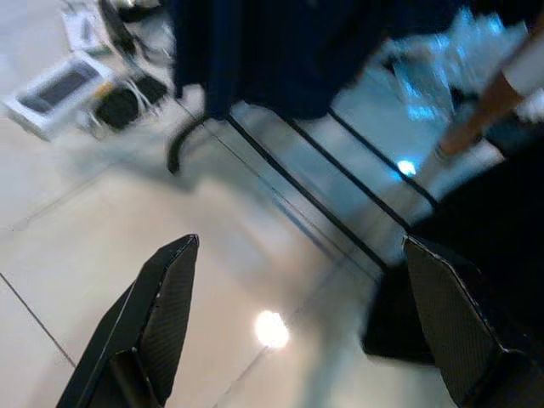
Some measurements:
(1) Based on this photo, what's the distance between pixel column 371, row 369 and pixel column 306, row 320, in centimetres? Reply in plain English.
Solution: My estimate is 18.1cm.
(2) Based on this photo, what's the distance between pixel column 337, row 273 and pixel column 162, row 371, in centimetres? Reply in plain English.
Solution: My estimate is 79.5cm.
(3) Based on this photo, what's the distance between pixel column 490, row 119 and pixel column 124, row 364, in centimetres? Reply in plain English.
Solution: My estimate is 99.4cm.
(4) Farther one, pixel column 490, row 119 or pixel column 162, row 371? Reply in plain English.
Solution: That's pixel column 490, row 119.
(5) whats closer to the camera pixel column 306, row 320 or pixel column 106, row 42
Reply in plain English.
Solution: It's pixel column 306, row 320.
